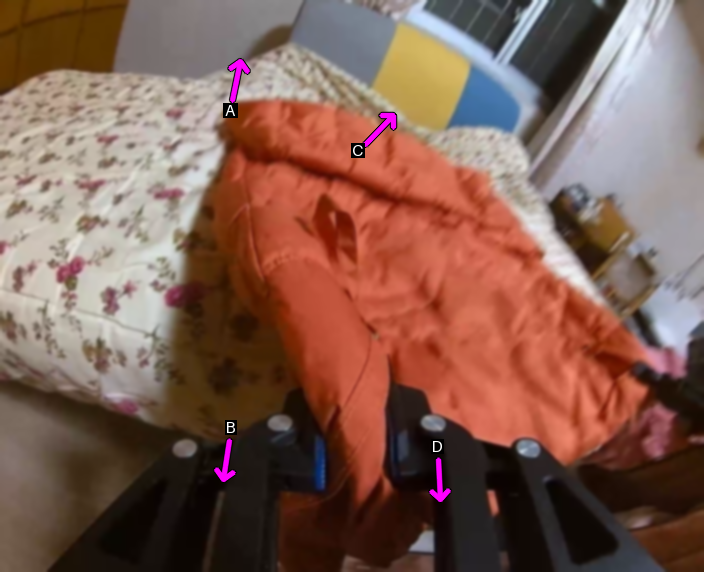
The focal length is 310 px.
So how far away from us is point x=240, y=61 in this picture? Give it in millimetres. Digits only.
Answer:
1138
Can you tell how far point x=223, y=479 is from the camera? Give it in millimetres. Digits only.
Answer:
64
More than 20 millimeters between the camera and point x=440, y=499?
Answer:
yes
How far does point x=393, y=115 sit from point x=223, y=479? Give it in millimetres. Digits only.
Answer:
1222
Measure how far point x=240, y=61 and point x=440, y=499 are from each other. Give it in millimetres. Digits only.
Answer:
1656
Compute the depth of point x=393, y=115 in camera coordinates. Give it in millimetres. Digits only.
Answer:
1049
